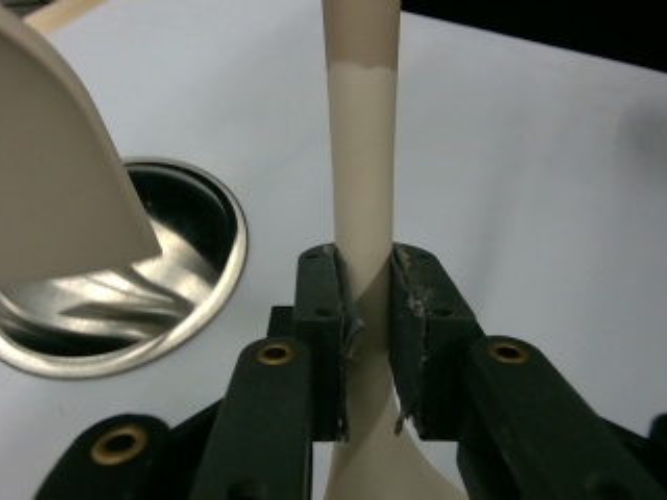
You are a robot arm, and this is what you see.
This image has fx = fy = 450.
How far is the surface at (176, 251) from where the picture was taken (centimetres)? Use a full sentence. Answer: From the lens, the surface at (176, 251) is about 24.2 cm away.
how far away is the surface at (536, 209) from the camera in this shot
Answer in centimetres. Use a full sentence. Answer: Along the camera's viewing axis, the surface at (536, 209) is 27.5 cm out.
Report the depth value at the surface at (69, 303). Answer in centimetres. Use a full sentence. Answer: The depth of the surface at (69, 303) is 21.8 cm.
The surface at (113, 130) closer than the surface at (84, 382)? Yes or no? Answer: No
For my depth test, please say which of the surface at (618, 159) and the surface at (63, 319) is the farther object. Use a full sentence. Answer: Out of the surface at (618, 159) and the surface at (63, 319), the one further from the camera is the surface at (618, 159).
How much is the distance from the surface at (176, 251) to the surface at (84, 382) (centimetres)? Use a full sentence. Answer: Measured in 3D, the distance from the surface at (176, 251) to the surface at (84, 382) is 7.8 cm.
